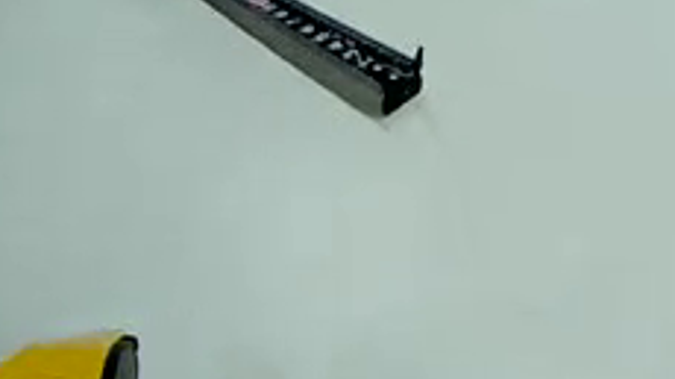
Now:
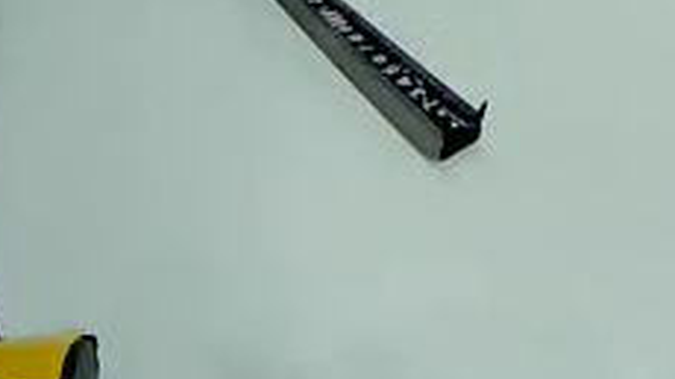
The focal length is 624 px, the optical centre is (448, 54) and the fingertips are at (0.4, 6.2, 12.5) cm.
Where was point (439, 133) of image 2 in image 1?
[379, 88]
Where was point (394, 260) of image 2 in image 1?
[350, 220]
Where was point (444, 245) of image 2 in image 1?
[400, 198]
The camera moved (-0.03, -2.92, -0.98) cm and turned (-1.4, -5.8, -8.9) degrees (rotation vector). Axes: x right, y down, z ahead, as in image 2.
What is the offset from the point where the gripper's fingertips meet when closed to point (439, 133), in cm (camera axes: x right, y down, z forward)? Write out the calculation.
In image 1: (379, 88)
Lens distortion: small
Corrected for the turn = (379, 88) rotated by (1.4, 5.8, 8.9) degrees = (439, 66)
Disparity in y = 66 - 133 = -67 px
Pixels from centre = 66 - 54 = 12 px
Depth = (focal length · move down - pixels from centre · move ahead) / disparity = (624 · (-2.92) - 12 · (-0.98)) / (-67) = (-1822.08 - (-11.76)) / (-67) = -1810.32 / (-67) = 27.0 cm
Right of the camera = (x - centre x) · depth / focal length = (439 - 448) · 27.0 / 624 = -0.4 cm
Down from the camera = (y - centre y) · depth / focal length = (133 - 54) · 27.0 / 624 = 3.4 cm
Offset = (right, down, depth) - fingertips = (-0.4, 3.4, 27.0) - (0.4, 6.2, 12.5) = (-0.8, -2.8, 14.5) cm
Would the fingertips close on that exact spot? no
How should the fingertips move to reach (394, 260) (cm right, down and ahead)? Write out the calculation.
In image 1: (350, 220)
Lens distortion: small
Corrected for the turn = (350, 220) rotated by (1.4, 5.8, 8.9) degrees = (391, 190)
Disparity in y = 190 - 260 = -70 px
Pixels from centre = 190 - 54 = 136 px
Depth = (focal length · move down - pixels from centre · move ahead) / disparity = (624 · (-2.92) - 136 · (-0.98)) / (-70) = (-1822.08 - (-133.28)) / (-70) = -1688.8 / (-70) = 24.1 cm
Right of the camera ≈ -2.2 cm
Down from the camera ≈ 8.3 cm
Offset = (right, down, depth) - fingertips = (-2.2, 8.3, 24.1) - (0.4, 6.2, 12.5) = (-2.6, 2.1, 11.6) cm
Would the fingertips close on that exact spot? no
